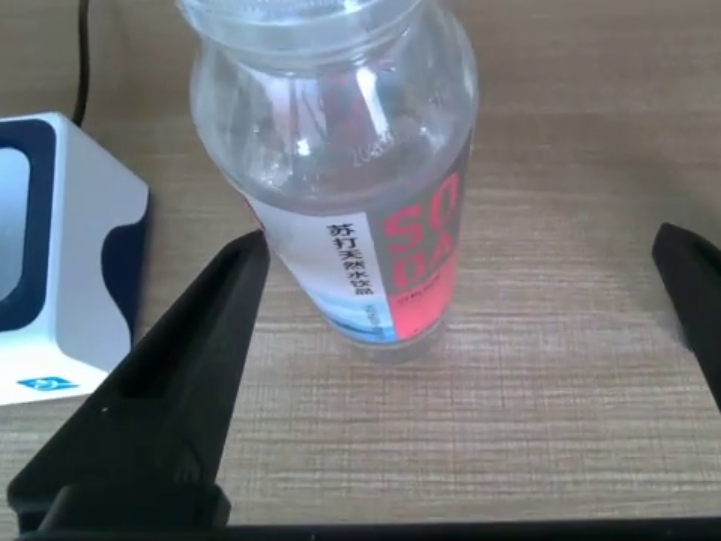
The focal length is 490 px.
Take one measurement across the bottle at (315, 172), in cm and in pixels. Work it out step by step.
True size ≈ 4.7 cm
Endpoints: (223, 172), (463, 172)
Size in pixels = 463 - 223 = 240 px
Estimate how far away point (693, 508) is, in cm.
19.8
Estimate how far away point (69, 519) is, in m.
0.057
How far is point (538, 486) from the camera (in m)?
0.205
